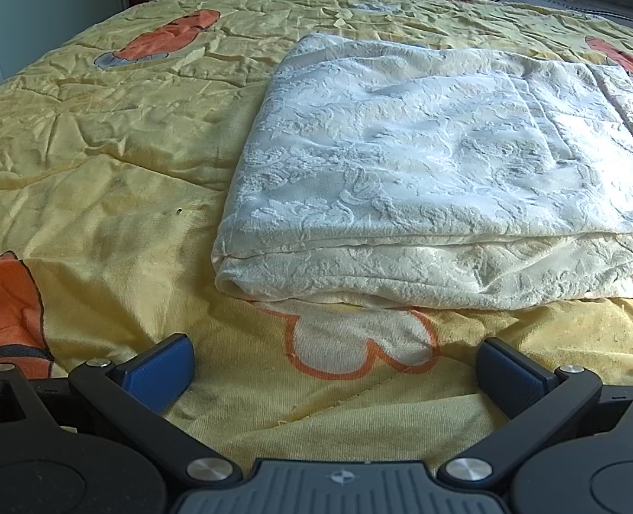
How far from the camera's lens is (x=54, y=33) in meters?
0.90

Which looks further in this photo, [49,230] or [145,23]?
[145,23]

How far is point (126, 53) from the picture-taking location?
406 mm

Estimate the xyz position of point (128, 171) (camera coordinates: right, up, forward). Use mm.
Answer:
(-107, 47, 230)

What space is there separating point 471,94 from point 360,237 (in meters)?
0.15

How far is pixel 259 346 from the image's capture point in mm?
150

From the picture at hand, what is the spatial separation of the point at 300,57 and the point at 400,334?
219mm

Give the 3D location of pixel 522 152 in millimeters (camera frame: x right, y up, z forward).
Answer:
(102, 51, 197)

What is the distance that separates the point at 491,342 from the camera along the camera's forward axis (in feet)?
0.42

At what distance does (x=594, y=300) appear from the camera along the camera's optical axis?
15.3 cm

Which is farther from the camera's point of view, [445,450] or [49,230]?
[49,230]

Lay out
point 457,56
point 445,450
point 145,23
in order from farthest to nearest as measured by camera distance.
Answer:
1. point 145,23
2. point 457,56
3. point 445,450

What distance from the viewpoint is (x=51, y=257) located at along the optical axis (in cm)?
17.5

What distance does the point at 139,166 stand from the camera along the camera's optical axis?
23.8 cm

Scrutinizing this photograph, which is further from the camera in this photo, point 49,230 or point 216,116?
point 216,116

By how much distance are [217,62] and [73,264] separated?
270mm

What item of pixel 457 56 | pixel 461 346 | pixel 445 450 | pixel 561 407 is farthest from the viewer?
pixel 457 56

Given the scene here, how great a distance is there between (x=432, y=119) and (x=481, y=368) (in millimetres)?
147

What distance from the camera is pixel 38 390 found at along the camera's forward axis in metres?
0.09

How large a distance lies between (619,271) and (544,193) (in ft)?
0.16

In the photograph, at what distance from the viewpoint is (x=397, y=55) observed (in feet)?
0.91

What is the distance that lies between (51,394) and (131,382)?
22 mm

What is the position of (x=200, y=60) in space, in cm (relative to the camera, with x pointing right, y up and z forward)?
(-11.0, 18.2, 37.3)
